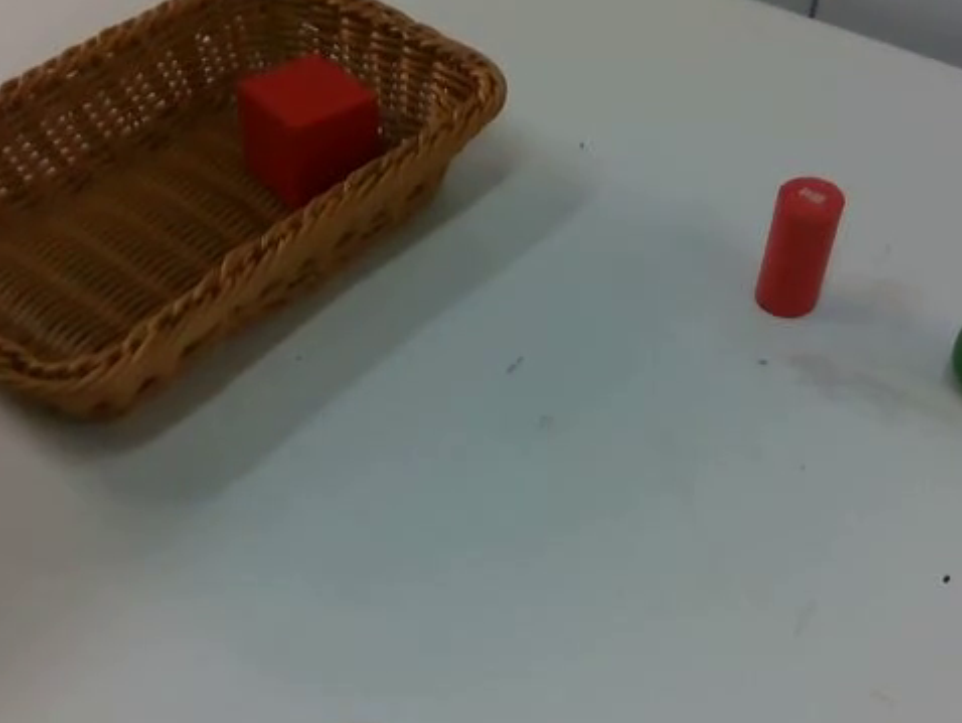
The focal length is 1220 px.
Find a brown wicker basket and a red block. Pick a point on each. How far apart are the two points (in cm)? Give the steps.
Brown wicker basket: pixel (73, 228), depth ≈ 60.7 cm
Red block: pixel (310, 121), depth ≈ 57.4 cm
Offset in the image plane ≈ 12.8 cm
Depth offset = 60.7 − 57.4 = 3.3 cm
Total distance = √(offset in the image plane² + depth offset²) = √(12.8² + 3.3²) = 13.2 cm
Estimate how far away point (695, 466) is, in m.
0.521
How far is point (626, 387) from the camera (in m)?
0.552
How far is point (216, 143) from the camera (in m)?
0.653
